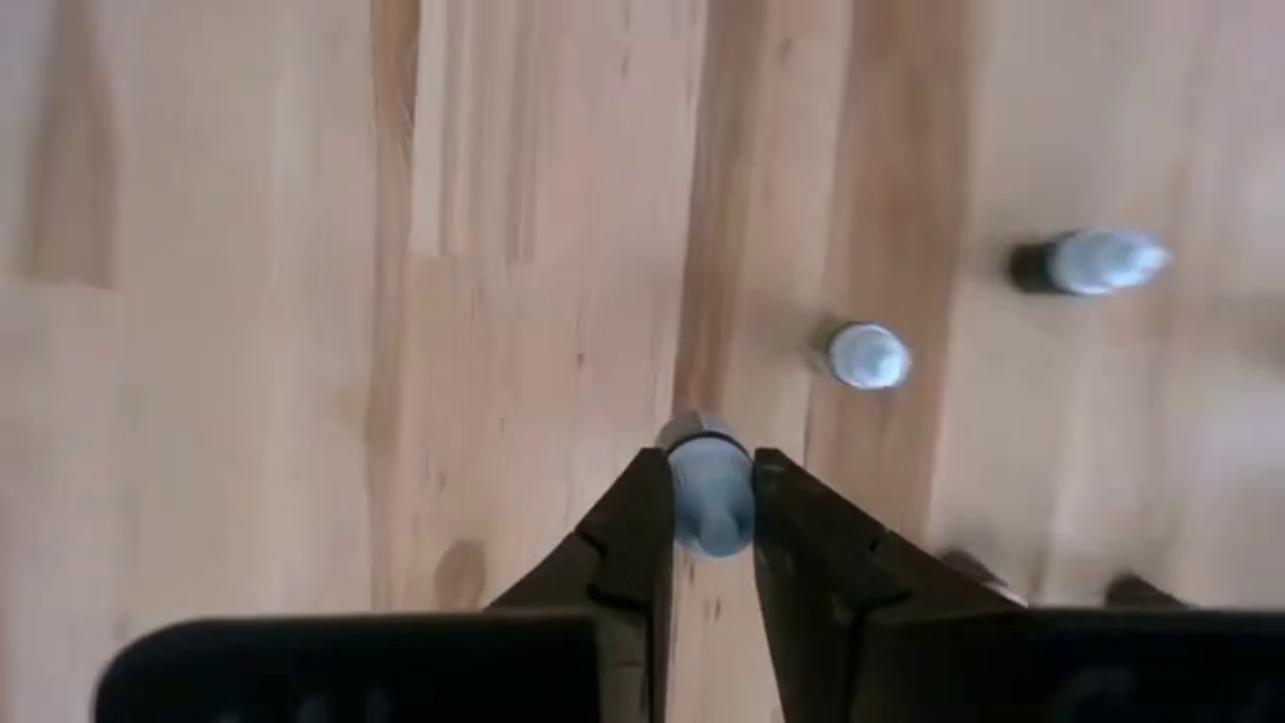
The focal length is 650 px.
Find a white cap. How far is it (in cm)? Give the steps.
Pixel: (868, 354)
Endpoints: (828, 356), (910, 356)
Size in the image = 910 - 828 = 82 px
Physical size ~ 2.2 cm
Depth = focal length * physical size / size in the image = 650 * 2.2 / 82 = 17.4 cm
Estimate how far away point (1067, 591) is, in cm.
21.9
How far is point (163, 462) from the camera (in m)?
0.21
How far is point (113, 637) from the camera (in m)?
0.22
